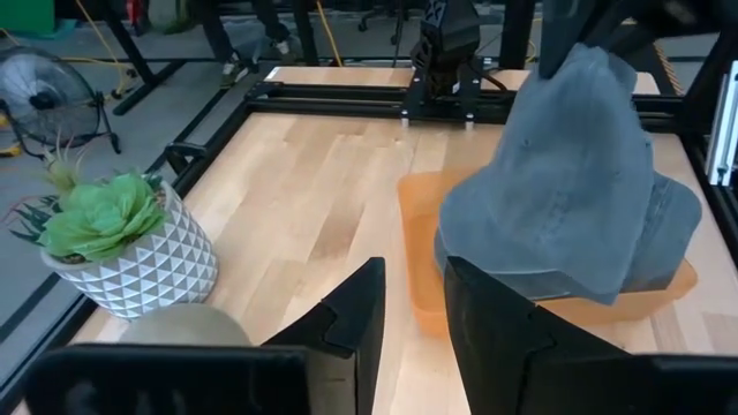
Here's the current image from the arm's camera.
(1) How far is the spot at [464, 159] from where the picture was taken?
Solution: roughly 0.574 meters
(2) Tell me by how much the spot at [201, 130] is farther from the camera than the spot at [353, 223].
Solution: roughly 1.896 meters
(3) How far from the camera would you say the spot at [367, 171] is?
Solution: roughly 0.582 meters
(4) Please give distance of the spot at [701, 348] from the spot at [464, 159].
Solution: roughly 0.351 meters
(5) If I'm looking through this camera, how far away is the spot at [700, 31]?
Solution: roughly 0.251 meters
(6) Compute the depth of the spot at [701, 348] in camera coordinates.
Solution: roughly 0.351 meters
